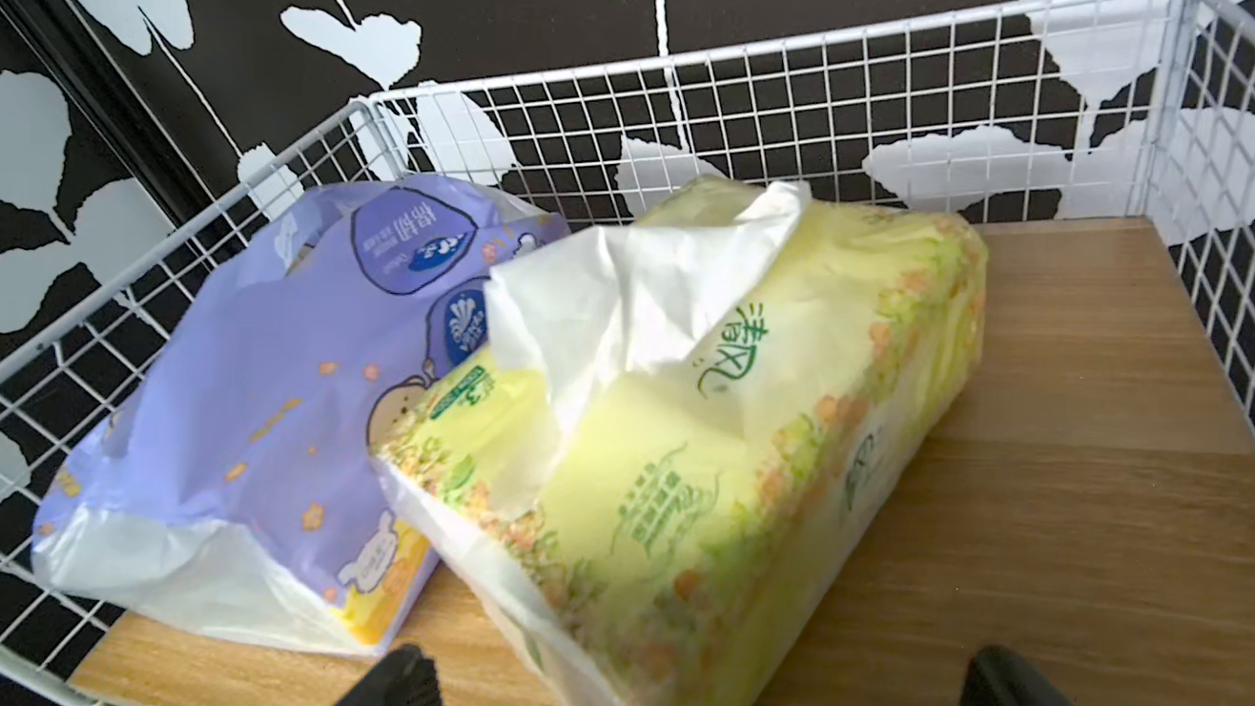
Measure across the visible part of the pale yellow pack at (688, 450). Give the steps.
Real span ≈ 8.8 cm
Endpoints: (487, 320), (850, 554)
Apparent span = √((850 - 487)² + (554 - 320)²) = 432 px
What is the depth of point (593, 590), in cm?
10.4
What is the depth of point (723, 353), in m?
0.13
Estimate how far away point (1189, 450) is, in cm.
15.1
